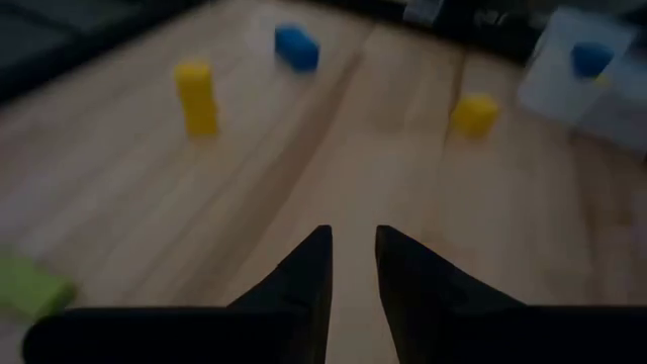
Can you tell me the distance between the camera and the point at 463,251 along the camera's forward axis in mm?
254

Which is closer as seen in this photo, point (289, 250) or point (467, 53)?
point (289, 250)

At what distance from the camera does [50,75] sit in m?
0.325

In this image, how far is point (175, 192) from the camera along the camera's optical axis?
256 mm

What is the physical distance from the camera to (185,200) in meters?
0.252

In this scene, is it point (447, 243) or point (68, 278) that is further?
point (447, 243)

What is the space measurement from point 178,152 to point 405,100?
254 millimetres

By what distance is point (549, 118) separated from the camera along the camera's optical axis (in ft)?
1.291

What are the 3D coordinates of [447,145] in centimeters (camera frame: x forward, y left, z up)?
(33.9, -12.6, 4.2)

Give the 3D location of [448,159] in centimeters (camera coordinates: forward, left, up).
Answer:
(32.5, -12.2, 2.6)

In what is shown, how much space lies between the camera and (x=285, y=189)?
10.72 inches

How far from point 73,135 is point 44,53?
0.388ft

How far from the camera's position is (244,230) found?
241 millimetres

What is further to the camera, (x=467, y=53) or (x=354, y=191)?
(x=467, y=53)

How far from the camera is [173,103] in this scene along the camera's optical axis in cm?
32.7

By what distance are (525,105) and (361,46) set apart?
228 mm

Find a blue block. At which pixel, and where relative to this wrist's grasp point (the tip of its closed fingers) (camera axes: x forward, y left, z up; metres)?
[592, 56], offset (0.275, -0.307, 0.172)

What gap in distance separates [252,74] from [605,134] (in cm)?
41.5
